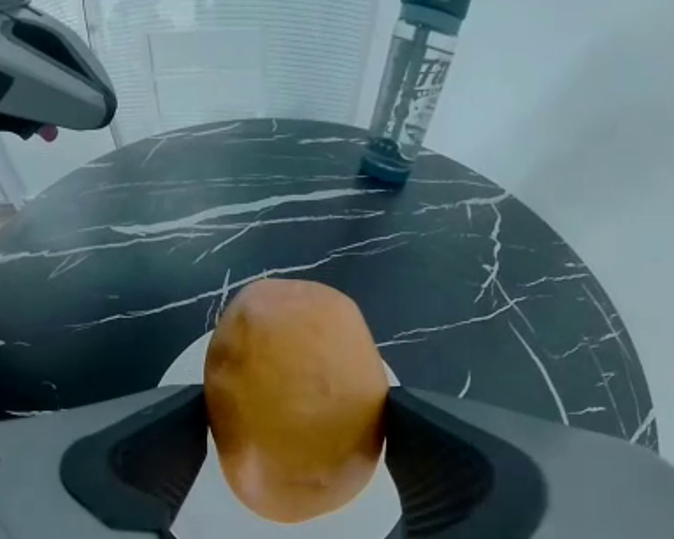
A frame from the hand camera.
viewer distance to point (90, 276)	0.170 m
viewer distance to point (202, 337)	0.153 m
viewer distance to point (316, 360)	0.074 m
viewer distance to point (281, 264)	0.221 m
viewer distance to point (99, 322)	0.150 m
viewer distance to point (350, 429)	0.073 m
